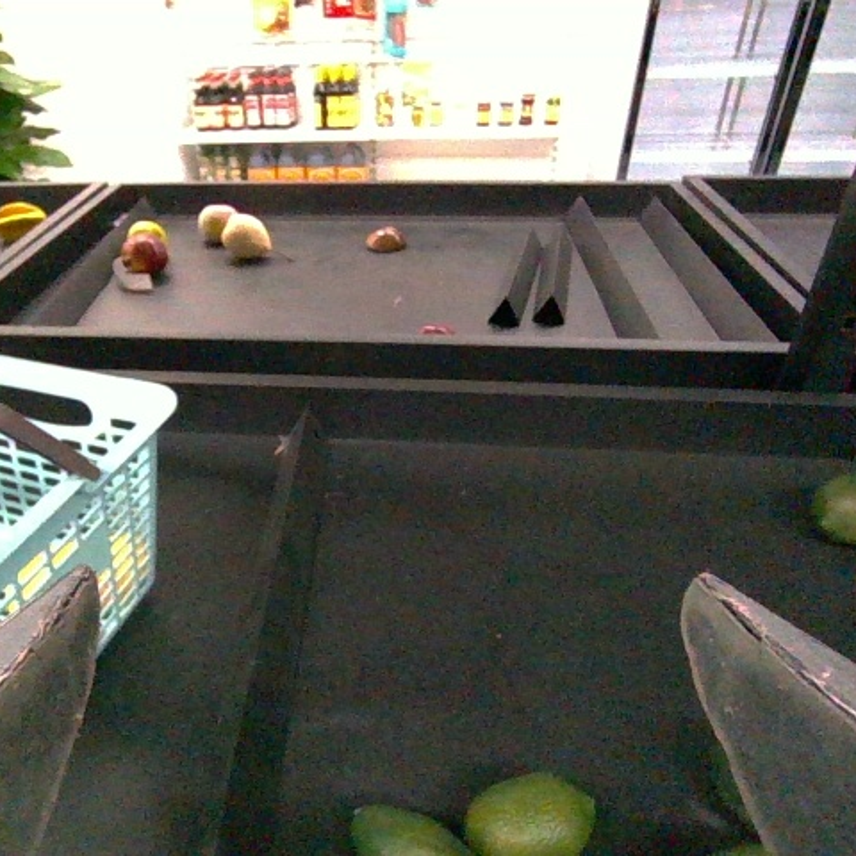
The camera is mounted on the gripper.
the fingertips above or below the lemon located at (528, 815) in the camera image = above
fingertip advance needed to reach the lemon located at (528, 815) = 0.176 metres
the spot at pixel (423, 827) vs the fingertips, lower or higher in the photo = lower
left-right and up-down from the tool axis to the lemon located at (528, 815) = right: 0.109 metres, down: 0.338 metres
